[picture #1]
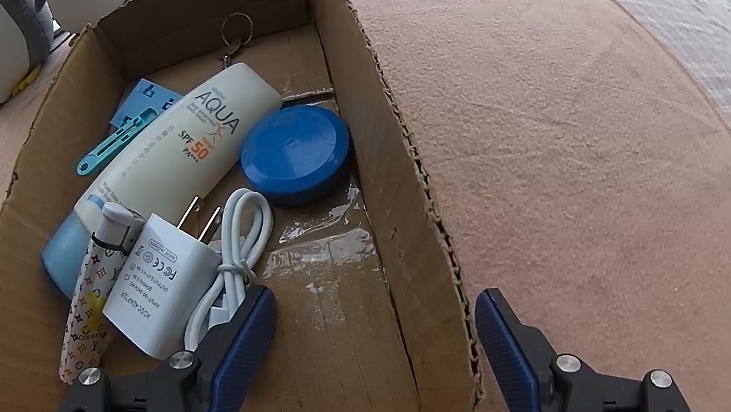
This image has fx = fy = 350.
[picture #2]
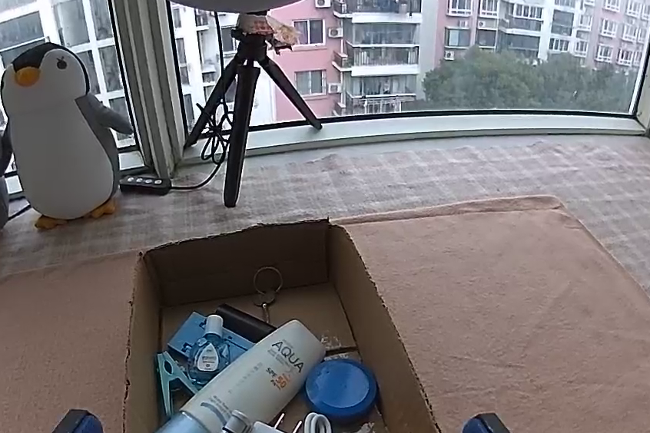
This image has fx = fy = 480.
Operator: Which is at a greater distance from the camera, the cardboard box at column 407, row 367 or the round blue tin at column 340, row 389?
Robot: I think the round blue tin.
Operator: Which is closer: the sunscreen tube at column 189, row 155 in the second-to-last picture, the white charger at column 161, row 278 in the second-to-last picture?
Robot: It looks like the white charger is nearer.
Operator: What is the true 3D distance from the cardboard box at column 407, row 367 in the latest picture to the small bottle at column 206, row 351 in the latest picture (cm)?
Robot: About 14.1 centimetres, straight-line.
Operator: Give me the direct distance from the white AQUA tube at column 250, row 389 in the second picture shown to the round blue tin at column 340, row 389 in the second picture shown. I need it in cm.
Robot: About 6.2 centimetres apart.
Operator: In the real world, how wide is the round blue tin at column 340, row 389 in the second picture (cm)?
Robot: Close to 5.1 centimetres.
